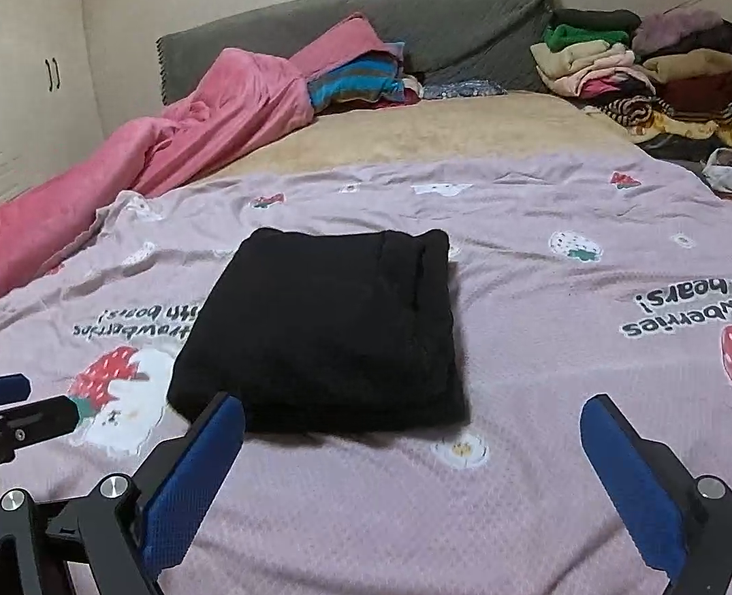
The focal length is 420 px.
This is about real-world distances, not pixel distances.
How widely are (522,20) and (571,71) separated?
1.777 ft

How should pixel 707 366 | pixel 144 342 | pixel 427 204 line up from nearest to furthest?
1. pixel 707 366
2. pixel 144 342
3. pixel 427 204

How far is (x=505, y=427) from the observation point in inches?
9.35

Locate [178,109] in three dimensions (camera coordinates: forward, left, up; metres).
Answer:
(1.424, 0.765, 0.731)

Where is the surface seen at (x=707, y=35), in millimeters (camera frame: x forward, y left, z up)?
(1073, -1442, 1141)

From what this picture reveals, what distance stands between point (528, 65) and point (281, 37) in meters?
1.27

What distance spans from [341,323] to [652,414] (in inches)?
8.43

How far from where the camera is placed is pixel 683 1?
55.58 inches

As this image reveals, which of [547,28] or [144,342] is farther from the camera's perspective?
[547,28]

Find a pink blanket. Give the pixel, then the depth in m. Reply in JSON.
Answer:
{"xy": [75, 204], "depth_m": 0.707}

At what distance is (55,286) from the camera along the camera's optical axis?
57.1 cm

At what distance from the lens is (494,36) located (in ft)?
5.47

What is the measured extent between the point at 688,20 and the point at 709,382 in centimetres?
191.0

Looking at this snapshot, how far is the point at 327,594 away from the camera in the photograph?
16.8cm

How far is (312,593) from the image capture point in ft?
0.55

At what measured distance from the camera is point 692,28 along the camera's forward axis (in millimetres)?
1089

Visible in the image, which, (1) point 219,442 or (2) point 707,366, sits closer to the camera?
(1) point 219,442

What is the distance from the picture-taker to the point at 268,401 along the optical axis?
25.3 cm
